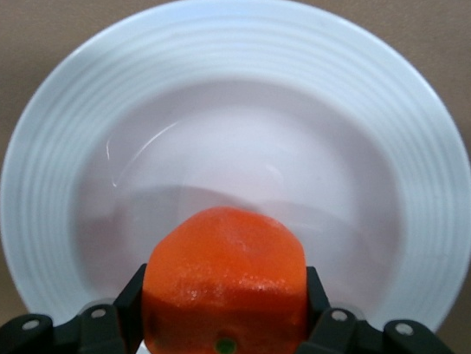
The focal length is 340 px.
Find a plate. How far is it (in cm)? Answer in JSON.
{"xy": [261, 104], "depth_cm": 16.0}
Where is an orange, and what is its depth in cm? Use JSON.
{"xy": [224, 283], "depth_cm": 11.5}
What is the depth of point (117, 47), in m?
0.15
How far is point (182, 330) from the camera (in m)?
0.12
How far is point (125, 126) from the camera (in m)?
0.16
